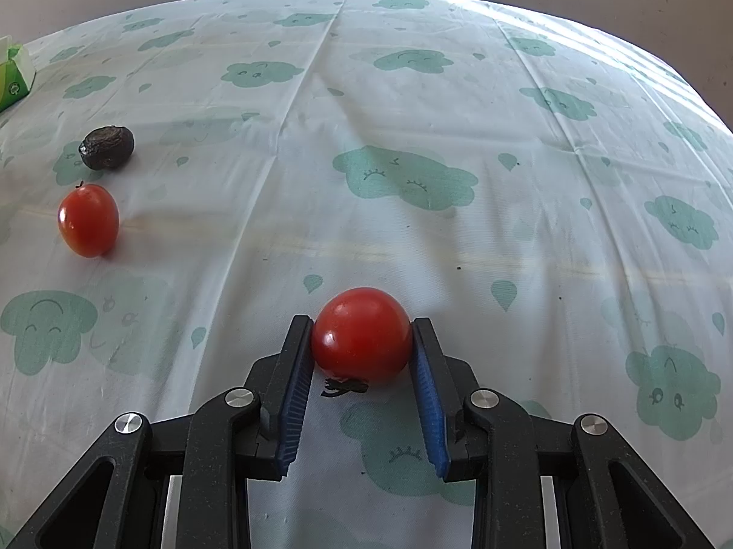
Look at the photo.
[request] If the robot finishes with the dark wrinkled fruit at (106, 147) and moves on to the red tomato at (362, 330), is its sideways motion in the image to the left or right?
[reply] right
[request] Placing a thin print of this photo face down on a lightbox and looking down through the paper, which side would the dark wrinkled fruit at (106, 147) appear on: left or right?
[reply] right
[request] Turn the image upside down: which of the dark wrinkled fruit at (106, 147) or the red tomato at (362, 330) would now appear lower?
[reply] the dark wrinkled fruit
